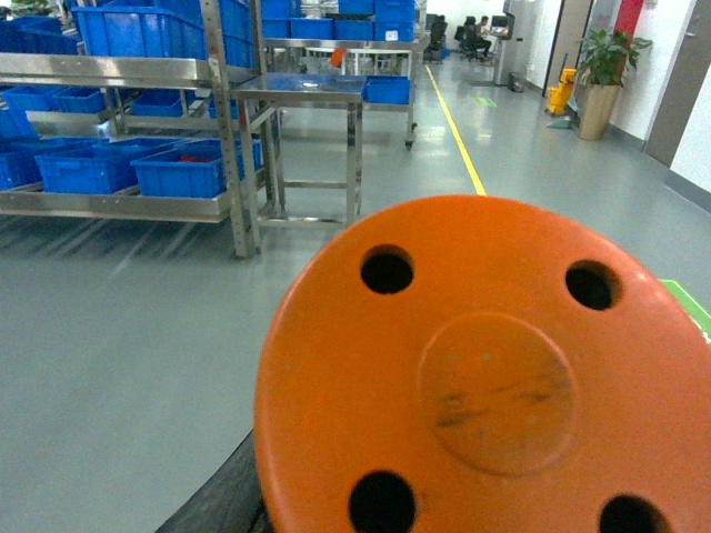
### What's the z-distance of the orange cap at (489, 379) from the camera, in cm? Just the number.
6.8

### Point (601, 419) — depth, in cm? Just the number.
6.5

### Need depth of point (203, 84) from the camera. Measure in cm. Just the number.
175.5

